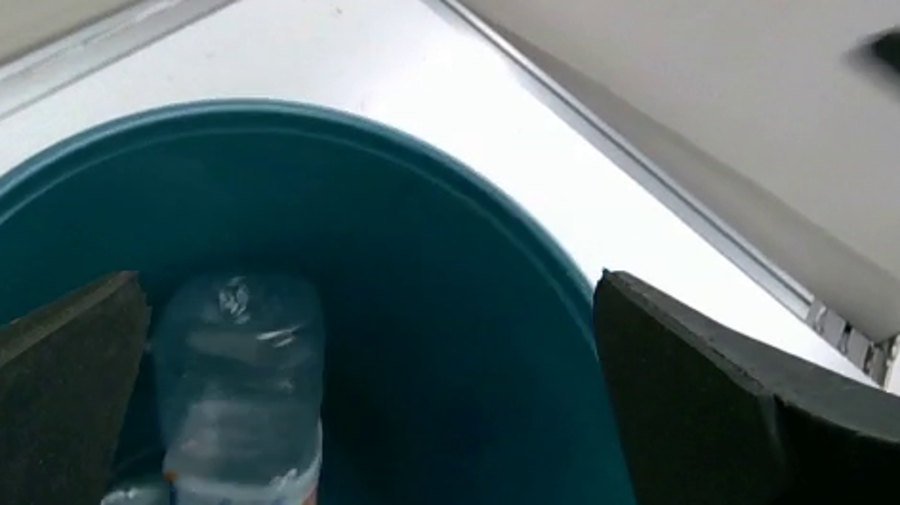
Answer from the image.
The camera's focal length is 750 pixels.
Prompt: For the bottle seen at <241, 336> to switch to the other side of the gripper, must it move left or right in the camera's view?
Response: Right

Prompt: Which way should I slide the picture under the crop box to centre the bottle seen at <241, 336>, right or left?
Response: Right

